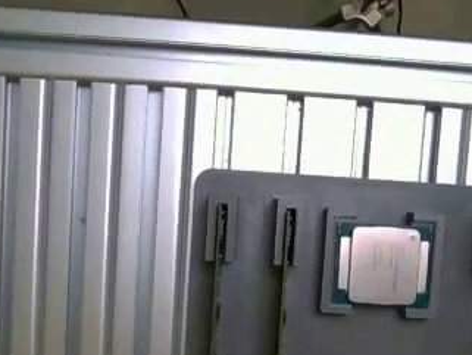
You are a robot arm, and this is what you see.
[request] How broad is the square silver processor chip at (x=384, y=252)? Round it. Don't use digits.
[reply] four centimetres
